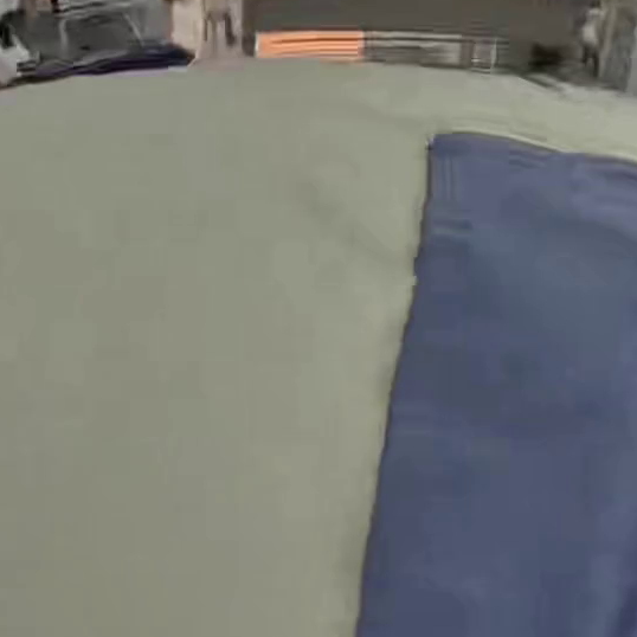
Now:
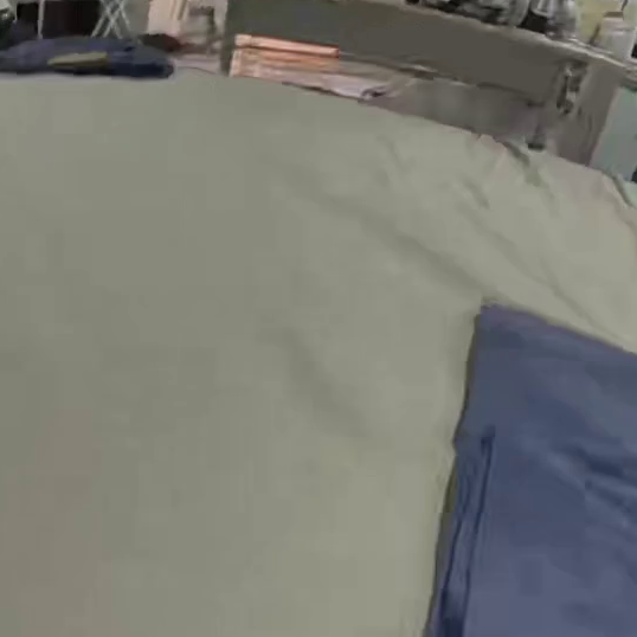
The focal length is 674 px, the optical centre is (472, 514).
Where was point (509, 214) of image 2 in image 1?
[534, 114]
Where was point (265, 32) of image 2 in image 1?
[284, 27]
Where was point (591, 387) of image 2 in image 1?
[627, 213]
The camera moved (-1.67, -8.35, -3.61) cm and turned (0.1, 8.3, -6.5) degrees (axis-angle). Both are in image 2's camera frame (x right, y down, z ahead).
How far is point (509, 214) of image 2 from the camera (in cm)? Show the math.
Same point in image 1: (534, 114)
Lens distortion: too large to triangulate
Depth by eye ≈ 60.3 cm
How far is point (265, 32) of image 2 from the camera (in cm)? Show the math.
Same point in image 1: (284, 27)
Lens distortion: too large to triangulate
Depth by eye ≈ 114.1 cm
